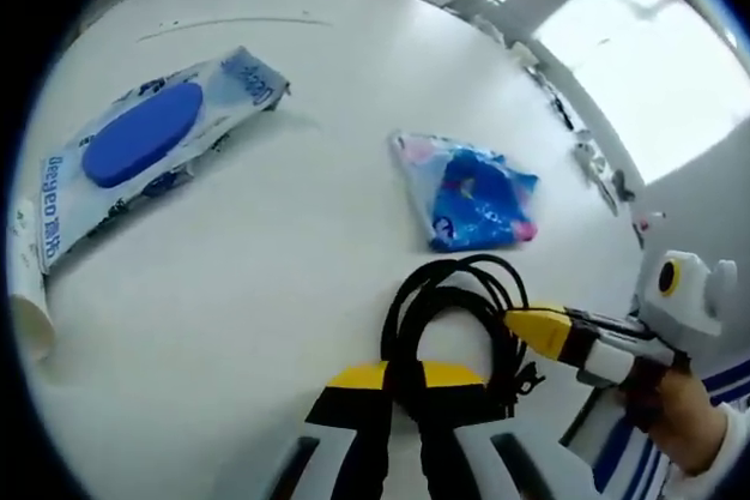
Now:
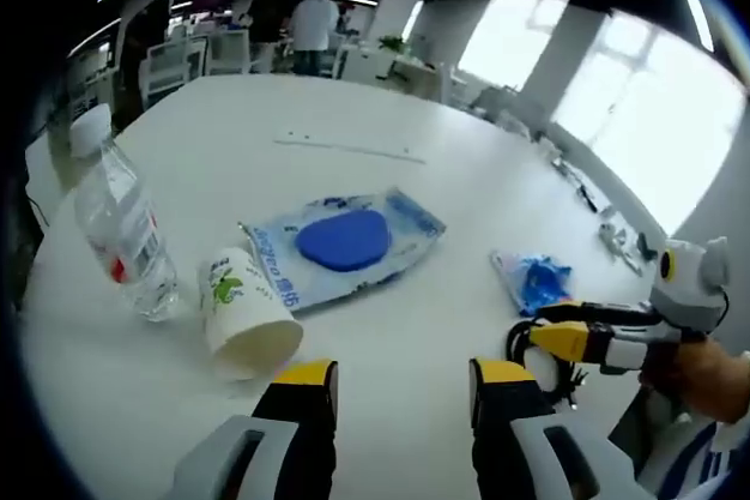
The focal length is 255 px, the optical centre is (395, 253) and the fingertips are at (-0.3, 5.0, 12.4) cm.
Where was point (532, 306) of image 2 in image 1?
[460, 232]
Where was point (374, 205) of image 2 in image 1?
[199, 76]
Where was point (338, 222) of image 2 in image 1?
[139, 111]
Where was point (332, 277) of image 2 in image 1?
[99, 198]
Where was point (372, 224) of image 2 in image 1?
[180, 102]
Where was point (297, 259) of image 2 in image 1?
[76, 183]
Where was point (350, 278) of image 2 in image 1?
[114, 194]
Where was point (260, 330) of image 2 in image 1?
out of view
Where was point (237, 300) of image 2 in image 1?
out of view
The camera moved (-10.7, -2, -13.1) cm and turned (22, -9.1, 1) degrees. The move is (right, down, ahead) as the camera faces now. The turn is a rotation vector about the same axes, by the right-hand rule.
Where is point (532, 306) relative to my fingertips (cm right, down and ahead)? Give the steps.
Match in image 1: (460, 232)
Lens distortion: too large to triangulate
Depth ≈ 29.6 cm
Right of the camera ≈ 18.1 cm
Down from the camera ≈ 6.9 cm
Offset = (right, down, depth) - fingertips = (18.1, 6.9, 29.6) - (-0.3, 5.0, 12.4) = (18.4, 1.9, 17.2) cm
Between the fingers? no
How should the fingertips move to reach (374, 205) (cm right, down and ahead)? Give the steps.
Match in image 1: (199, 76)
Lens distortion: too large to triangulate
Depth ≈ 32.0 cm
Right of the camera = (x - centre x) × depth / focal length = (374 - 395) × 32.0 / 255 = -2.6 cm
Down from the camera = (y - centre y) × depth / focal length = (205 - 253) × 32.0 / 255 = -6.0 cm
Offset = (right, down, depth) - fingertips = (-2.6, -6.0, 32.0) - (-0.3, 5.0, 12.4) = (-2.3, -11.0, 19.6) cm
Between the fingers? no
